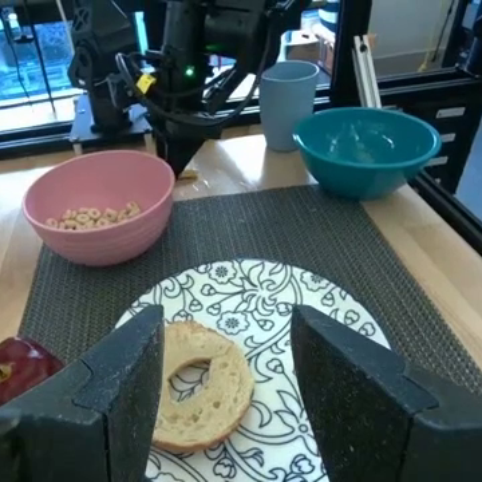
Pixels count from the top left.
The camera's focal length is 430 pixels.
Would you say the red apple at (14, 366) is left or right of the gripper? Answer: Left.
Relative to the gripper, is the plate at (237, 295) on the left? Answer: No.
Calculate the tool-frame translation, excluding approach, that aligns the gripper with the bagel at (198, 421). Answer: Left: 0.1 inches / down: 5.8 inches.
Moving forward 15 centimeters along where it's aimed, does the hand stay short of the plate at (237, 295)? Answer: Yes.
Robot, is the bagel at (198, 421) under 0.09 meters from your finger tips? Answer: No.
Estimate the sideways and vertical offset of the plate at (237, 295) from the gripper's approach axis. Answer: Right: 1.3 inches / down: 4.6 inches.
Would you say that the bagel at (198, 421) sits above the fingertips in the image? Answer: No.
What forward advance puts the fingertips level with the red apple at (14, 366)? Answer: 4.9 inches.
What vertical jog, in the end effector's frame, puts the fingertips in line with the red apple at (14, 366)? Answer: Down: 4.0 inches.
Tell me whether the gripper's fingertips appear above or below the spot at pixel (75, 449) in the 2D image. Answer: Above.
